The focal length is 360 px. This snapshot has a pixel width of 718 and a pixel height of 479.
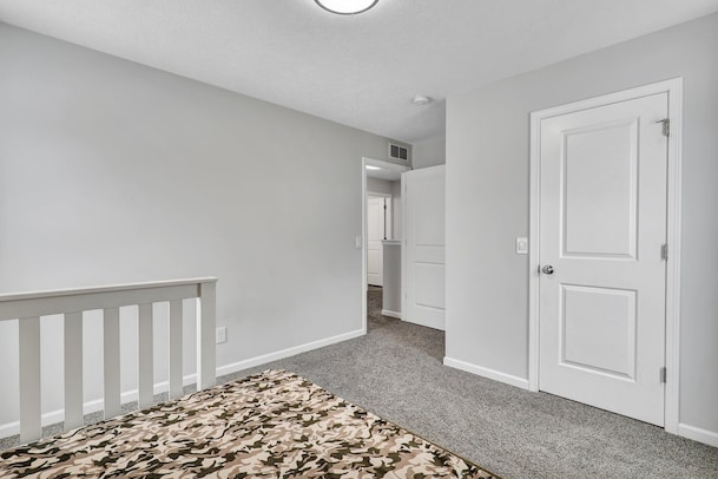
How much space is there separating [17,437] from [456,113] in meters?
3.63

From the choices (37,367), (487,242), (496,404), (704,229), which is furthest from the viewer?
(487,242)

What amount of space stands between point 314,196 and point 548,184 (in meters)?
2.05

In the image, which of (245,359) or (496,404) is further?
(245,359)

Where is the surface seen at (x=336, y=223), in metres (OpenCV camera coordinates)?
(-0.23, -0.17, 3.74)

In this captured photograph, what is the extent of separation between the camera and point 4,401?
203cm

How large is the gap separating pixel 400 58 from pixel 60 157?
2.21 metres

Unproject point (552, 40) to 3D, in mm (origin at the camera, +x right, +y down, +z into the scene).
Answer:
(1164, -1198, 2156)

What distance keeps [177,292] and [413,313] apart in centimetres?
327

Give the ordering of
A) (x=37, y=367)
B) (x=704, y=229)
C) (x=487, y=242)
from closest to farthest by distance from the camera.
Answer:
(x=37, y=367) → (x=704, y=229) → (x=487, y=242)

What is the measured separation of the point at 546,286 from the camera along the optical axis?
8.25 feet

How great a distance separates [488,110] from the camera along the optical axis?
2804 mm

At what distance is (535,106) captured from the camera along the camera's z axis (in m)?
2.55

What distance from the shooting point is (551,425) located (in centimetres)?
211

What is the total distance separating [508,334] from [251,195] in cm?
235

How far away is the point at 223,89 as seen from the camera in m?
2.88

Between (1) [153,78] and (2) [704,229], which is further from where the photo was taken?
(1) [153,78]

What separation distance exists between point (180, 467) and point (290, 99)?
280cm

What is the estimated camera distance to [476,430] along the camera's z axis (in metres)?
2.08

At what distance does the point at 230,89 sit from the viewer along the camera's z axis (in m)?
2.89

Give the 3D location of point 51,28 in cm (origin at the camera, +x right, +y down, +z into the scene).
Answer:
(-176, -120, 205)

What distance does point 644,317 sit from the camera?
2121mm

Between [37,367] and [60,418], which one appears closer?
[37,367]
